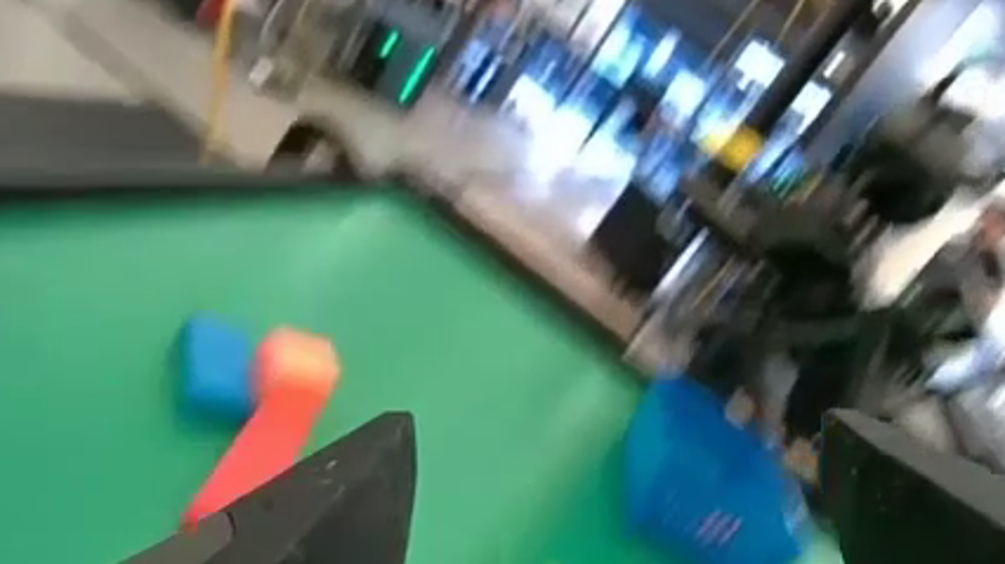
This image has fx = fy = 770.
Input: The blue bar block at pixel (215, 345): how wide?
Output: Around 3.0 centimetres
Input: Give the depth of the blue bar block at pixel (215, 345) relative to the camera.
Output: Around 36.5 centimetres
